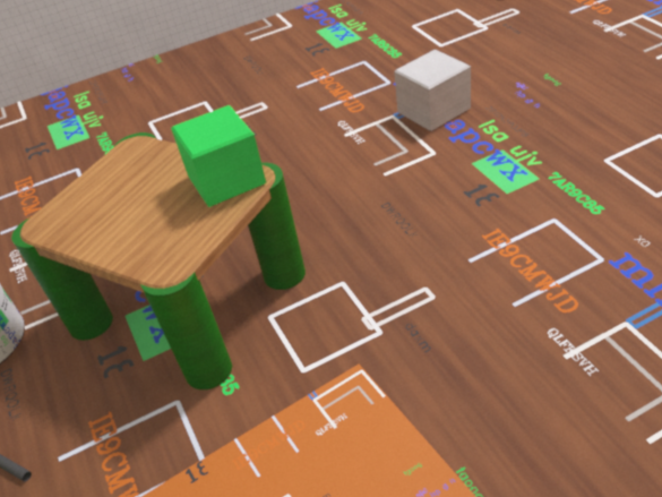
The camera is separated from the block near x=432, y=90 by forty-nine centimetres.
A straight line from the block near x=432, y=90 to the point at x=163, y=369 would be twenty-six centimetres long.
From the camera's viewpoint, the closer of the point at x=471, y=464 and the point at x=10, y=169 is the point at x=471, y=464.
As the crow flies, the point at x=558, y=219 to the point at x=524, y=318 is eight centimetres.
In camera coordinates, the point at x=633, y=248 has a depth of forty centimetres.
The estimated depth of the point at x=524, y=318 from the camera is thirty-seven centimetres.
Along the camera's viewing axis, the point at x=558, y=219 is forty-three centimetres out.
